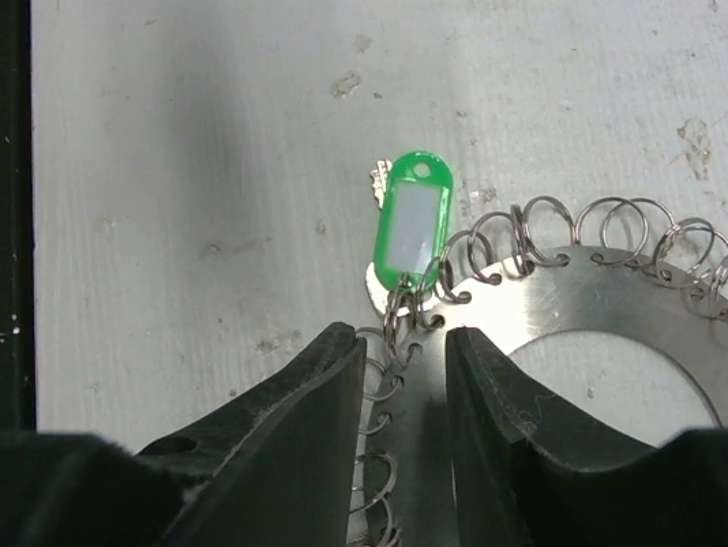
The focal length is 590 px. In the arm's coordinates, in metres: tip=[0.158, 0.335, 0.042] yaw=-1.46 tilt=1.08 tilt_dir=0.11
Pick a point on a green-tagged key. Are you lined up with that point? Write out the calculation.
Green-tagged key: pixel (420, 180)
Going straight down, the gripper lands at: (402, 351)
Offset right in the picture: about 0.005 m
Offset up in the picture: about 0.057 m
Picture right, in the arm's axes = (cos(yaw), sin(yaw)) = (cos(-1.46), sin(-1.46)) = (0.111, -0.994)
Picture up, in the arm's axes = (-sin(yaw), cos(yaw)) = (0.994, 0.111)
Move = offset right * picture right + offset up * picture up = 0.005 * (0.111, -0.994) + 0.057 * (0.994, 0.111) = (0.057, 0.001) m
Target = tip + move = (0.158, 0.335) + (0.057, 0.001) = (0.215, 0.336) m
Length of the move = sqrt(0.057^2 + 0.001^2) = 0.057 m
Lined up (within 0.02 m)? 0.057 >= 0.02, so no
